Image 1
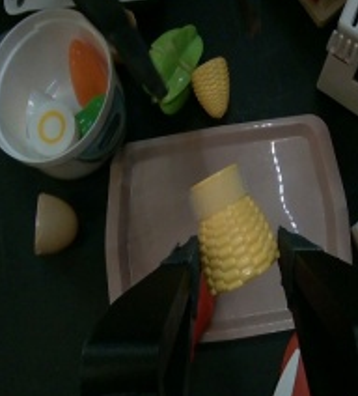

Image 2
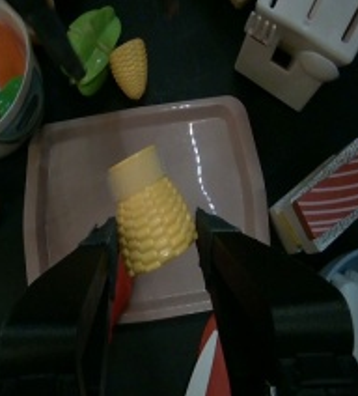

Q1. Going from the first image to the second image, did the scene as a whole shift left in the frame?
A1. yes

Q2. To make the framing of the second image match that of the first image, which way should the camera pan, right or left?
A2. left

